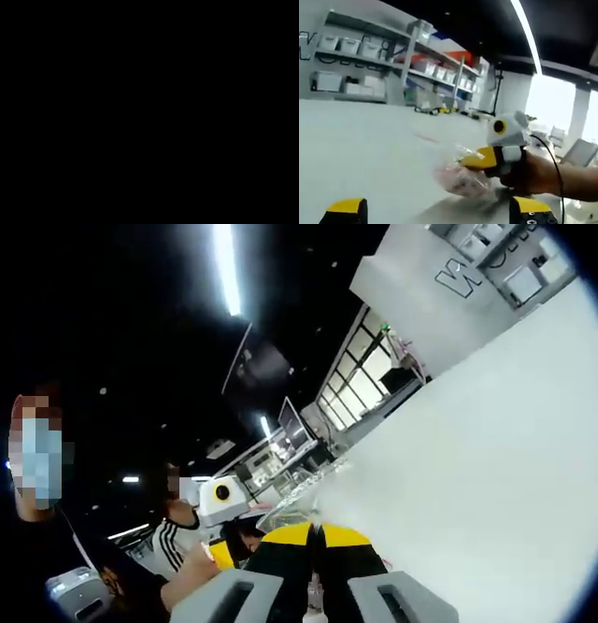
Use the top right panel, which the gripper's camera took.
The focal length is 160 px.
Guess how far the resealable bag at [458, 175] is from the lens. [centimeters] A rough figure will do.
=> ~16 centimetres
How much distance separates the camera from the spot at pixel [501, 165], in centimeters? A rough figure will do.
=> ~21 centimetres
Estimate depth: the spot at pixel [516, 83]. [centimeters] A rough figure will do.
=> ~519 centimetres
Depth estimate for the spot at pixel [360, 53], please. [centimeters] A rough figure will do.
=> ~193 centimetres
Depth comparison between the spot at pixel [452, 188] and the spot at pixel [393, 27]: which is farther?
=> The spot at pixel [393, 27]
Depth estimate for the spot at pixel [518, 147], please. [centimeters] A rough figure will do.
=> ~22 centimetres
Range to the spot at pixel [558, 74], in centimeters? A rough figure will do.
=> ~435 centimetres
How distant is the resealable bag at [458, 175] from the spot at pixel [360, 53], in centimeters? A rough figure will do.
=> ~237 centimetres
